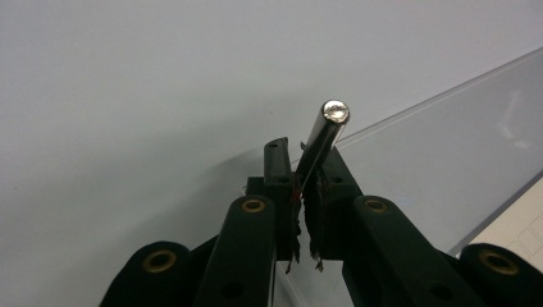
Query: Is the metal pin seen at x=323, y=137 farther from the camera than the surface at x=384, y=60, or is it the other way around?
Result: Looks like the surface at x=384, y=60.
